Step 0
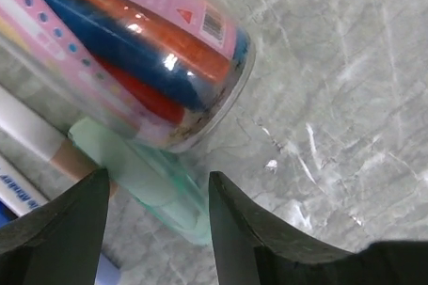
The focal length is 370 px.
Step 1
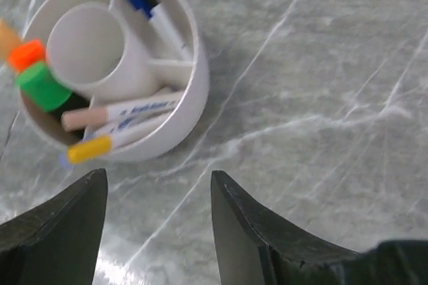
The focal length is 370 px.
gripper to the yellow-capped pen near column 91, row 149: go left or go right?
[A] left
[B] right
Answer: A
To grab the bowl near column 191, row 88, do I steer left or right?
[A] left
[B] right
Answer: B
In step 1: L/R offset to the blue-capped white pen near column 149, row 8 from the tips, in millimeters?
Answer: 12 mm to the left
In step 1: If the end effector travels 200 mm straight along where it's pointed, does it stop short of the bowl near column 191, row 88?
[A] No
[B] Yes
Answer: A
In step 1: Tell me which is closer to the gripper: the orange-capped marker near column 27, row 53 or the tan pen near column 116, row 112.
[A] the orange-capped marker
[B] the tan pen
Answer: B
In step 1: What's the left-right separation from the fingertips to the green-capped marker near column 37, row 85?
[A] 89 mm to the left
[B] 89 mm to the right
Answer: A
